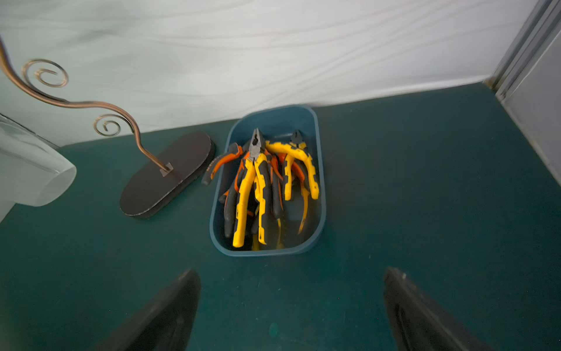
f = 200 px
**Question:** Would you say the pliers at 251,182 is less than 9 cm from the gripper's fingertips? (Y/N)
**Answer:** N

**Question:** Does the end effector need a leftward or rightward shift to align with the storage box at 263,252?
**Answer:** Left

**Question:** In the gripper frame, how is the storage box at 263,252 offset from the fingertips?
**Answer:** 2.9 cm left, 10.6 cm down and 11.6 cm forward

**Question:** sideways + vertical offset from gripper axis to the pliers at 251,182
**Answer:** 5.3 cm left and 5.8 cm down

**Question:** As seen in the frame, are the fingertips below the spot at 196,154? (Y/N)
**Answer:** Y

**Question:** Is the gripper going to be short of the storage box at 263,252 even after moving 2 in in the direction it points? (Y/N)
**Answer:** Y

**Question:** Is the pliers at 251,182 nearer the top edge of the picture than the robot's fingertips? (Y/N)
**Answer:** Y

